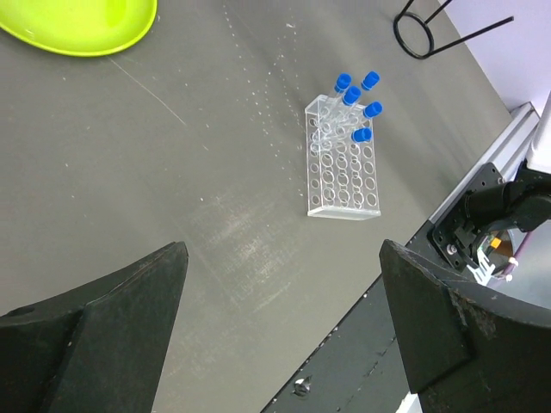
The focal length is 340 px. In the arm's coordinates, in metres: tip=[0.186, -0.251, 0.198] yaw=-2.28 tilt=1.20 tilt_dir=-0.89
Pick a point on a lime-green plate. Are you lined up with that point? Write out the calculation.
Lime-green plate: pixel (73, 27)
Where the gripper would land if lowered straight down: (199, 279)
Error right in the image: about -0.134 m
Error up in the image: about 0.219 m
Image right, in the arm's axes = (cos(yaw), sin(yaw)) = (cos(-2.28), sin(-2.28)) = (-0.651, -0.759)
Image up, in the arm's axes = (-sin(yaw), cos(yaw)) = (0.759, -0.651)
Move = error right * image right + error up * image up = -0.134 * (-0.651, -0.759) + 0.219 * (0.759, -0.651) = (0.253, -0.041) m
Goal = tip + move = (0.186, -0.251) + (0.253, -0.041) = (0.439, -0.292) m
Distance to move = sqrt(0.253^2 + (-0.041)^2) = 0.256 m
Lined up (within 0.02 m)? 0.256 >= 0.02, so no
